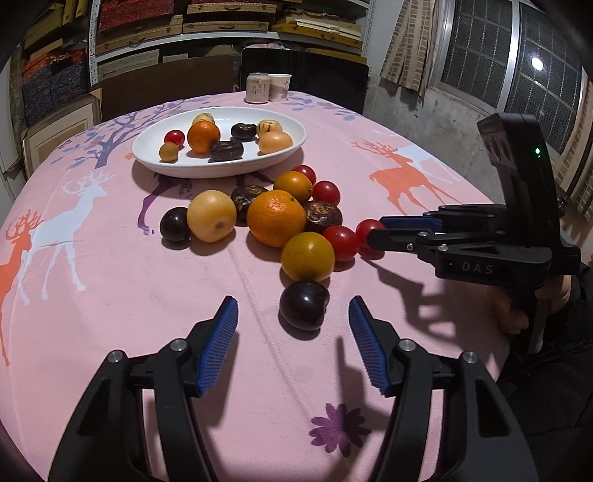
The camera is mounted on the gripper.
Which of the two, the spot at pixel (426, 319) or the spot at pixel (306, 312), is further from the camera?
Probably the spot at pixel (426, 319).
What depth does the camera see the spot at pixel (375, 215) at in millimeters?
Depth: 235 millimeters.
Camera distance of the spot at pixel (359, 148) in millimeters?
Roughly 370 millimeters.
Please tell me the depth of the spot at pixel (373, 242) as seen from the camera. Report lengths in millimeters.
Approximately 175 millimeters.
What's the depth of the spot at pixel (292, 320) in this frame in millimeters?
About 132 millimeters from the camera.
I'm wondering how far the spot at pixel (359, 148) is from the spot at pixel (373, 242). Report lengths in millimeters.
Looks like 264 millimeters.
